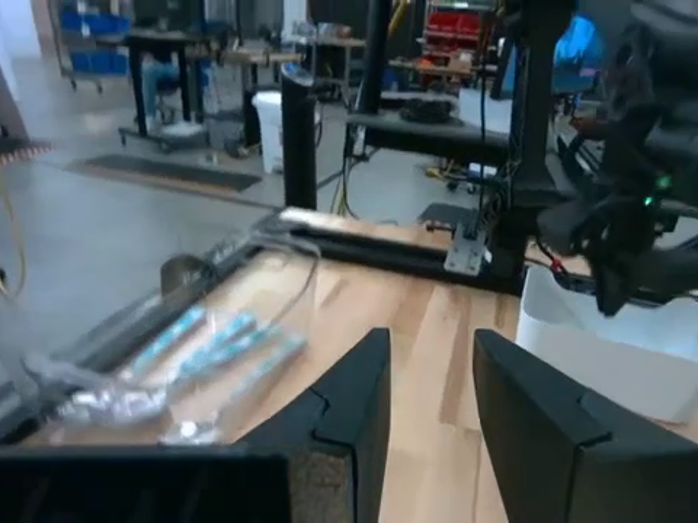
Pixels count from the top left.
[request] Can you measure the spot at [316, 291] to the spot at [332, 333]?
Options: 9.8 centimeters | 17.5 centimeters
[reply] 9.8 centimeters
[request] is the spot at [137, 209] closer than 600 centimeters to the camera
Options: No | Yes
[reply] Yes
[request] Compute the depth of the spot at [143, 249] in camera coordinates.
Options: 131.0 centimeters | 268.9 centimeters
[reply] 268.9 centimeters
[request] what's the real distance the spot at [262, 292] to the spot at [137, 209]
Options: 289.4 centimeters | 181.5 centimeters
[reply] 289.4 centimeters
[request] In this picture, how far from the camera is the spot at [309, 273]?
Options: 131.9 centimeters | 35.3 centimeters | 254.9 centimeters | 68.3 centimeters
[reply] 68.3 centimeters
